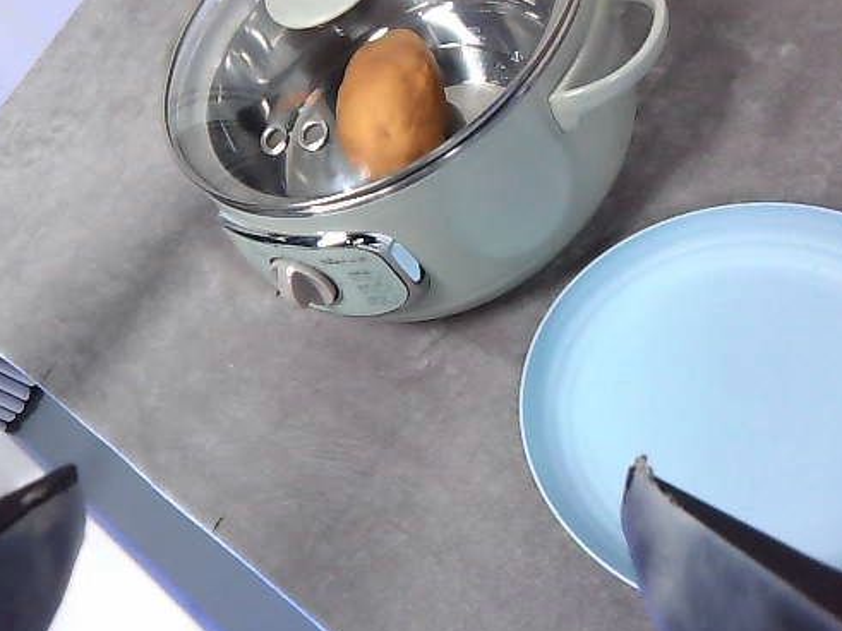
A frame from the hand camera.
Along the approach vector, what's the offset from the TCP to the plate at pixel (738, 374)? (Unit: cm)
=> 22.6 centimetres
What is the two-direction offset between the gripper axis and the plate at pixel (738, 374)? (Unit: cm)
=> right: 18.4 centimetres; down: 8.0 centimetres
